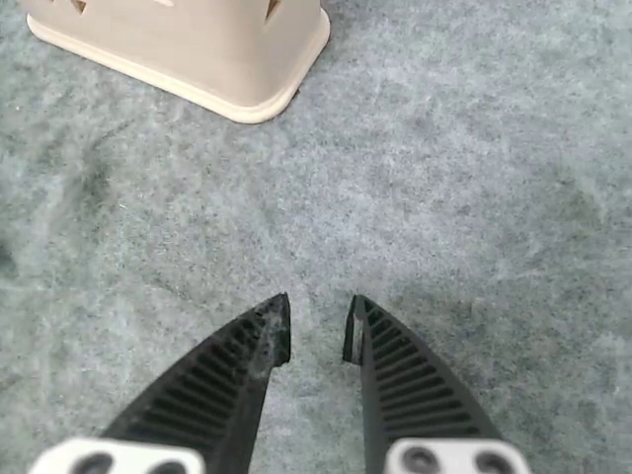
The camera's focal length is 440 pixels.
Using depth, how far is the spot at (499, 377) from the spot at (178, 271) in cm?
12.3

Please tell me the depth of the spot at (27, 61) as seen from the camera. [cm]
21.2

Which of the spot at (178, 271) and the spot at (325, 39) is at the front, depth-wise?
spot at (178, 271)

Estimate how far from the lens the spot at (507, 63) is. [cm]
20.1

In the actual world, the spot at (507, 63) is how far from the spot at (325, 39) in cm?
8.3

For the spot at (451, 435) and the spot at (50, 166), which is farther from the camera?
spot at (50, 166)

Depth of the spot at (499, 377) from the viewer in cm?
15.3

